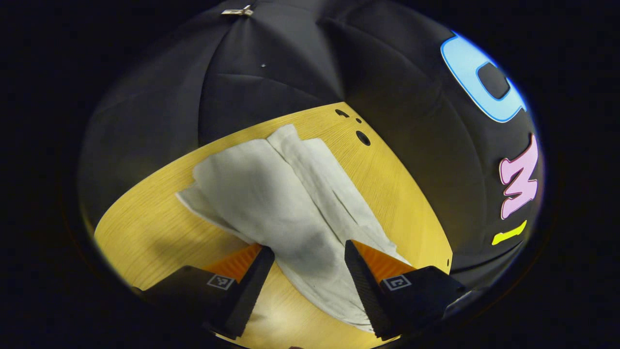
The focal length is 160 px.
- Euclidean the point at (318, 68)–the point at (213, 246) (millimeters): 566
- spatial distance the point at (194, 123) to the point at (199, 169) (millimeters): 409
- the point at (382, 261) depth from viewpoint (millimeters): 91
